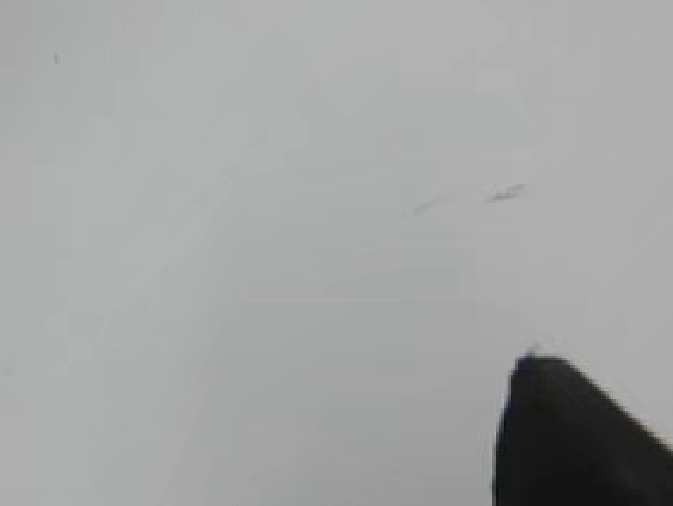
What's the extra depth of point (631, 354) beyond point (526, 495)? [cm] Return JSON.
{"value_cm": 24.4}
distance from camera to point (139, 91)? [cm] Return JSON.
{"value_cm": 40.1}
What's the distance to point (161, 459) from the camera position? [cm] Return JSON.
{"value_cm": 33.6}
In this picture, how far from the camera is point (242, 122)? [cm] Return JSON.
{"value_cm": 39.6}
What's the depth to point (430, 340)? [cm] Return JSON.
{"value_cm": 35.9}
